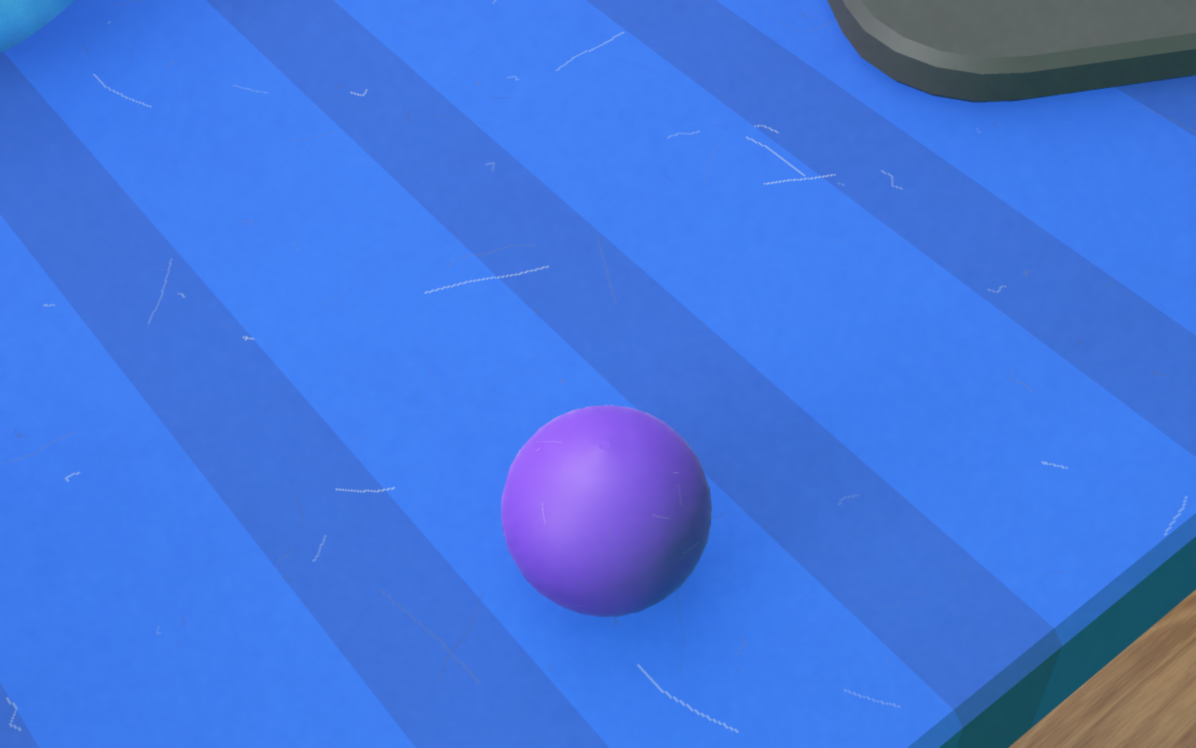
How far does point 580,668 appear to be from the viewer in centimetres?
20.5

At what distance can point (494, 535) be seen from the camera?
21.9 cm

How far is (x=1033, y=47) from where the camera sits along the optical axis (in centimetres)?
27.2

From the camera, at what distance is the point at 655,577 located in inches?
7.66

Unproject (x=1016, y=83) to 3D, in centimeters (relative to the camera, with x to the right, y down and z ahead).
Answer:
(7.4, -5.1, 27.3)

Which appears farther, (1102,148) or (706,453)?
(1102,148)

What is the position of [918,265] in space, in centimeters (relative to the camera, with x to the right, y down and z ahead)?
(5.2, -1.8, 25.2)

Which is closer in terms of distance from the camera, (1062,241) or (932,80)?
(1062,241)

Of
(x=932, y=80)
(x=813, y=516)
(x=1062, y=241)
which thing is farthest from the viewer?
(x=932, y=80)

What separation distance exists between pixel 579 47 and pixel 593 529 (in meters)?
0.129

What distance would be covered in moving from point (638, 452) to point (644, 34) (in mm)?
125

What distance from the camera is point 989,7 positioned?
28.0 centimetres

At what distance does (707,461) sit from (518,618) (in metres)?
0.038

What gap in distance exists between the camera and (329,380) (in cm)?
23.9

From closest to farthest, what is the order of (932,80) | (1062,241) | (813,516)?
(813,516), (1062,241), (932,80)

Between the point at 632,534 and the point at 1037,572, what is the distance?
6.1cm

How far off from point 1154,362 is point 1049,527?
0.123 ft

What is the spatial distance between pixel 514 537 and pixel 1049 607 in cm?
7.4

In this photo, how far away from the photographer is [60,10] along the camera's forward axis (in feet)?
0.929

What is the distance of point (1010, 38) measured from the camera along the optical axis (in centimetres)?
27.4

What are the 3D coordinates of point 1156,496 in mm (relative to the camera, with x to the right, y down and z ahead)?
(80, 18, 221)

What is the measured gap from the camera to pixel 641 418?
0.200 metres
